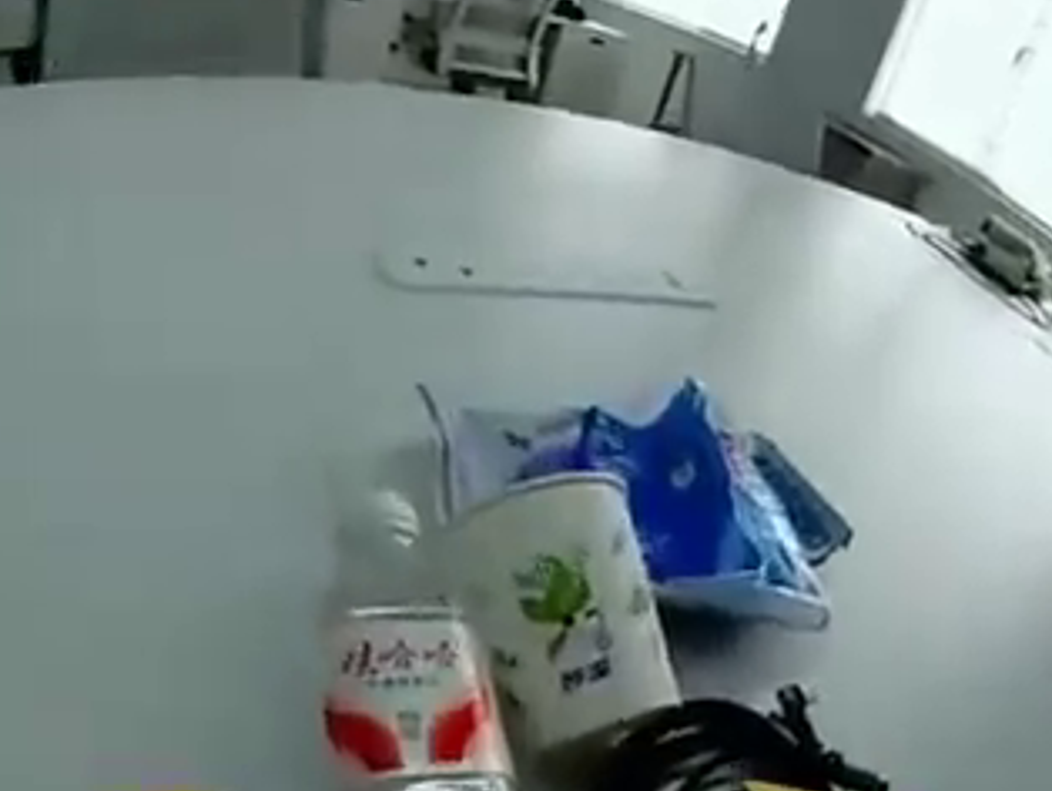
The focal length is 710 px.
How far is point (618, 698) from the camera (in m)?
0.202
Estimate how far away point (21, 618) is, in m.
0.218
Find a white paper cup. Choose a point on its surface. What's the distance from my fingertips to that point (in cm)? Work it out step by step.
Where the fingertips would meet: at (468, 762), depth ≈ 12.4 cm
White paper cup: at (547, 578), depth ≈ 21.9 cm
Ahead = object depth - fingertip depth = 21.9 - 12.4 = 9.5 cm
Right of the fingertips ≈ 2.3 cm
Down from the fingertips ≈ -2.3 cm
Total distance = sqrt(ahead^2 + right^2 + down^2) = sqrt(9.5^2 + 2.3^2 + (-2.3)^2) = 10.0 cm
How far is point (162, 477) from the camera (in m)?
0.285
